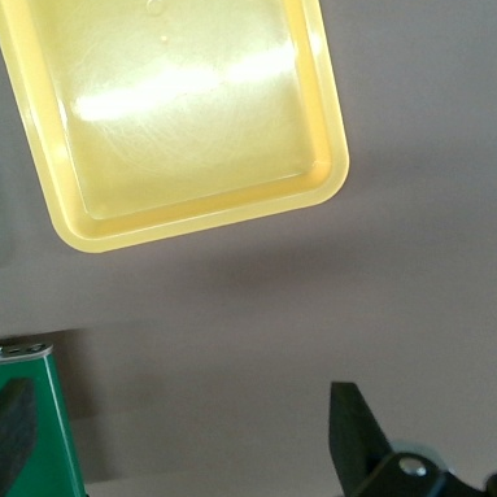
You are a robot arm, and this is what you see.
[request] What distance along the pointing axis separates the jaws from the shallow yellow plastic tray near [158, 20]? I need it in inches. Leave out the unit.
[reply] 11.7
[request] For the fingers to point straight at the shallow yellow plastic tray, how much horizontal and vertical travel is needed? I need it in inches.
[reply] 1.6 to the left, 7.6 up
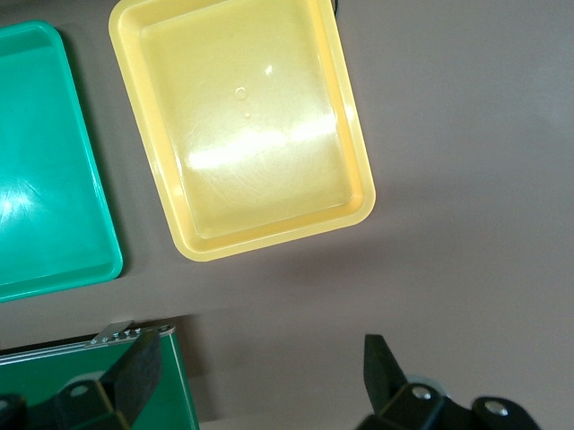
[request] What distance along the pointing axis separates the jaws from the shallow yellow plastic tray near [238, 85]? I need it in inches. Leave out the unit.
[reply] 12.0
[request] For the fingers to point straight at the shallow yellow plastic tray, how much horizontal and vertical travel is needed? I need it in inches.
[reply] 2.0 to the left, 7.6 up
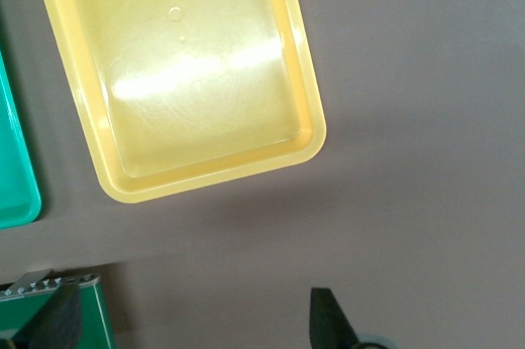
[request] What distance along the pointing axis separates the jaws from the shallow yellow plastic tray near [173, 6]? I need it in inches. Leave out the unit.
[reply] 12.0
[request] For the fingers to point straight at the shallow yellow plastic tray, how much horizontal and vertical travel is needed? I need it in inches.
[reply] 1.8 to the left, 7.7 up
